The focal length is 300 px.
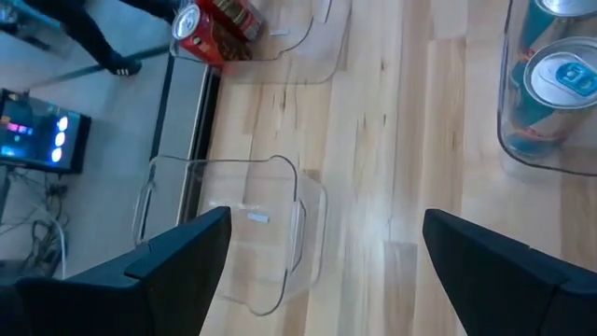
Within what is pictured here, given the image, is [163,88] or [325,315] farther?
[163,88]

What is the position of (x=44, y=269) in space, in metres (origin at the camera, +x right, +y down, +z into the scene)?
(-1.928, 0.737, 2.239)

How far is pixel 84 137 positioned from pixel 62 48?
1215 mm

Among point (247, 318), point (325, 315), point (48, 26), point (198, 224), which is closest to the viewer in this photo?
point (198, 224)

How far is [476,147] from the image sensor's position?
1.125 feet

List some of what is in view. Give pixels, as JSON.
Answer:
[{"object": "empty clear bin", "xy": [237, 224]}]

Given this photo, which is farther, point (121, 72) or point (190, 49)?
point (121, 72)

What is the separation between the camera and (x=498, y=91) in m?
0.34

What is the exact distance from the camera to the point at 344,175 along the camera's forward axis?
0.41 m

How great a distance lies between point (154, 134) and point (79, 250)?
1.01m

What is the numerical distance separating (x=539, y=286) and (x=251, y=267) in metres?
0.42

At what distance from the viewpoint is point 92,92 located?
244.5 cm

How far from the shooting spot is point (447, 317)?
1.058ft

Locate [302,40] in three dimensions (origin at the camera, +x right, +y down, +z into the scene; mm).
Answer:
(2, -211, 489)

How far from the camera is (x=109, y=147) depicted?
7.153ft

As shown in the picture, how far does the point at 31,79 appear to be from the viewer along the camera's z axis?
302.4 centimetres

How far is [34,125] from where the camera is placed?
2117mm

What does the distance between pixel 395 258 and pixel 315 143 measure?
188mm
